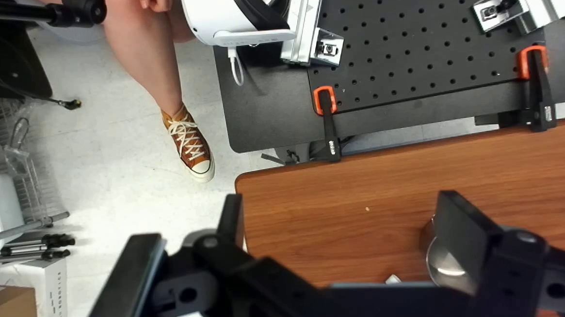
the spot at (384, 176) range from camera: 50.6 centimeters
the spot at (63, 197) distance from lens: 148.0 centimeters
the spot at (141, 117) vs the spot at (312, 158) depth delta: 82.6 centimeters
the spot at (402, 172) distance from viewpoint: 50.1 centimeters
depth at the spot at (222, 249): 10.9 centimeters
the spot at (131, 238) to the spot at (141, 117) dist: 138.4 centimeters
distance from camera to the spot at (131, 238): 11.1 centimeters
spatial distance the spot at (312, 158) to the spot at (402, 172): 13.7 centimeters
